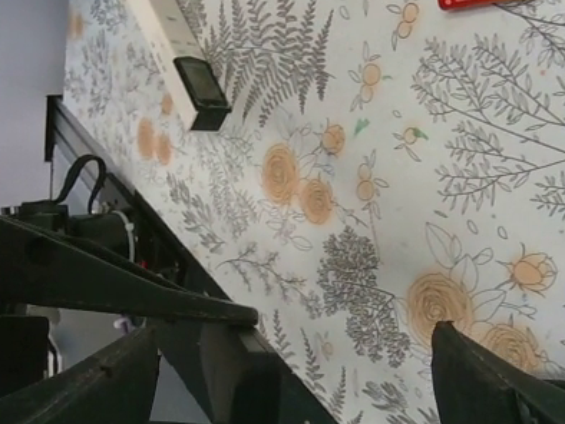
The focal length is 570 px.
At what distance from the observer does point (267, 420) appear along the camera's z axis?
15.3cm

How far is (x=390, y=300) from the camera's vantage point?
29.8 centimetres

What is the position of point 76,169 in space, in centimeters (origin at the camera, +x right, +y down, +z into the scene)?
(-20.3, -4.1, 56.9)

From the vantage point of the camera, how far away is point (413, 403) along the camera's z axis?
288mm

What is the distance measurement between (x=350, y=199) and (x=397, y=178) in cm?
3.7

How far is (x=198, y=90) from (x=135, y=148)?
177 millimetres

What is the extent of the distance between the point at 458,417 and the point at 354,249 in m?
0.201

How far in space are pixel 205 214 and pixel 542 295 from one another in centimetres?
28.6

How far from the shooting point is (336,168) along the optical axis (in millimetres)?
328

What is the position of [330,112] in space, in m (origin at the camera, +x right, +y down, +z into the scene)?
(0.028, -0.057, 0.330)

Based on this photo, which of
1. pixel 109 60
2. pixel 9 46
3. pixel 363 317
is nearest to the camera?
pixel 363 317

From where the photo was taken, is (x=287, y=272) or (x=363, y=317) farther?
(x=287, y=272)

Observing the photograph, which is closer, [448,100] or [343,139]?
[448,100]

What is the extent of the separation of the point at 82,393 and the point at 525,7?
8.69 inches

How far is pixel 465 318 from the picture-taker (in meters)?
0.260

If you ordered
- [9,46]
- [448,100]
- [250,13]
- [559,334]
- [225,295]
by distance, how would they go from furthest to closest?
[9,46] > [225,295] > [250,13] > [448,100] > [559,334]

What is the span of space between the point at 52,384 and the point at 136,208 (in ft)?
1.553

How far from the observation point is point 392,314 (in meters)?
0.297

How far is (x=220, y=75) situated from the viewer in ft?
1.397

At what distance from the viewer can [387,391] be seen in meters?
0.303

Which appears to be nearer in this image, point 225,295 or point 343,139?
point 343,139

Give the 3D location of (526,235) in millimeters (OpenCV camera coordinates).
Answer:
(103, 10, 233)

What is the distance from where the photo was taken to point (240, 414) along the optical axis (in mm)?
153
